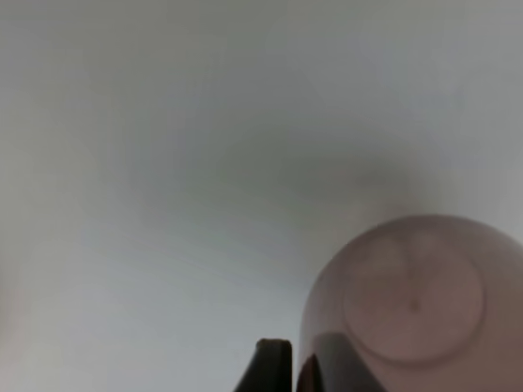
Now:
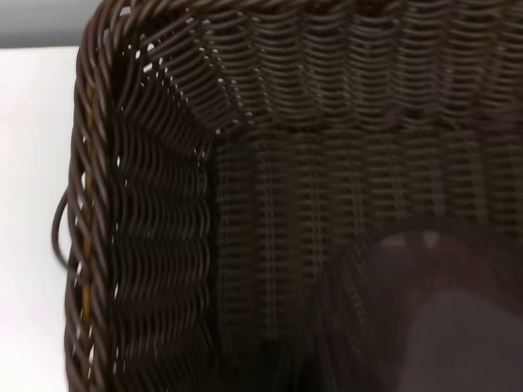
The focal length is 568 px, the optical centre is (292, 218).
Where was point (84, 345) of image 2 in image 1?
out of view
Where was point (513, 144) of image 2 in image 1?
out of view
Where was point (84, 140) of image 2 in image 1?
out of view
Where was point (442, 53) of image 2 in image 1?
out of view
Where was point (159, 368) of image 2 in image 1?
out of view
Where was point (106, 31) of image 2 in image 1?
out of view
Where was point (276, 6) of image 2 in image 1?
out of view
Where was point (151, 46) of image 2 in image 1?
out of view
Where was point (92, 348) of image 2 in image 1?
out of view
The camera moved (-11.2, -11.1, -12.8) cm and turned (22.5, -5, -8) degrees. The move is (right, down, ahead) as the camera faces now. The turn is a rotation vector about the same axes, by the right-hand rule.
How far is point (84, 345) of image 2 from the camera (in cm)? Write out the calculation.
In image 1: out of view, so can't triangulate
Estimated depth ≈ 20.9 cm
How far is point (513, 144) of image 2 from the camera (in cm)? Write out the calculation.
In image 1: out of view, so can't triangulate
Estimated depth ≈ 28.6 cm
